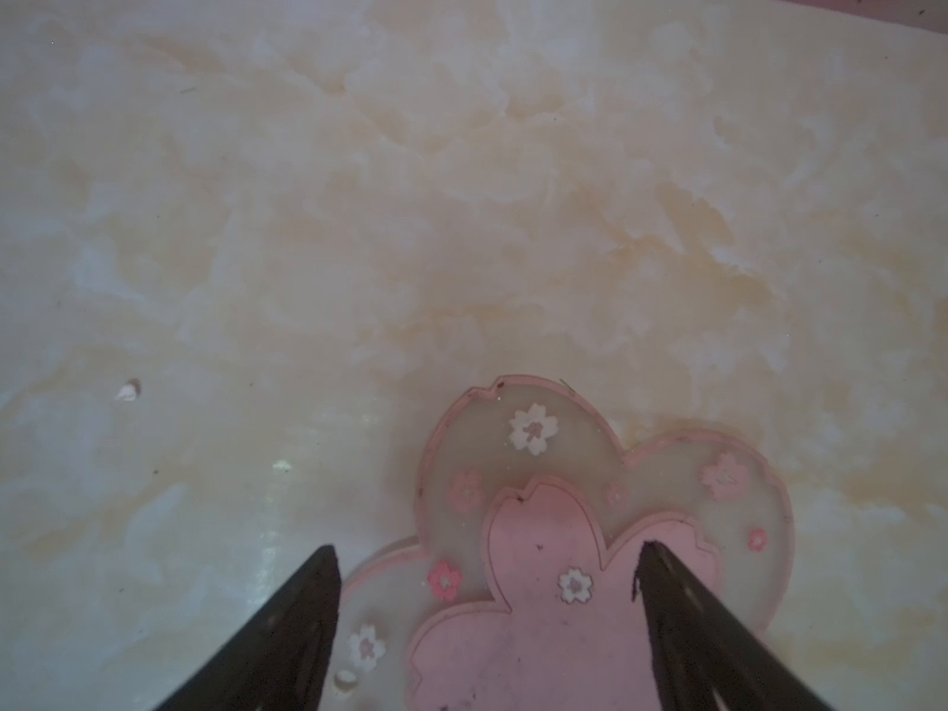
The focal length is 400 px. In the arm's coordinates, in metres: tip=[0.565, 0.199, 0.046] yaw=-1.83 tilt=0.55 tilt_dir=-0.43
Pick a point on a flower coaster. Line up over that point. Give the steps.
Flower coaster: pixel (493, 615)
Spot straight below the gripper: (477, 532)
Gap right in the image: about 0.005 m
Gap up in the image: about -0.023 m
Image right, in the arm's axes = (cos(yaw), sin(yaw)) = (cos(-1.83), sin(-1.83)) = (-0.256, -0.967)
Image up, in the arm's axes = (-sin(yaw), cos(yaw)) = (0.967, -0.256)
Move = gap right * image right + gap up * image up = 0.005 * (-0.256, -0.967) + (-0.023) * (0.967, -0.256) = (-0.024, 0.001) m
Target = tip + move = (0.565, 0.199) + (-0.024, 0.001) = (0.541, 0.200) m
Length of the move = sqrt((-0.024)^2 + 0.001^2) = 0.024 m
Already lined up (within 0.02 m)? 0.024 >= 0.02, so no
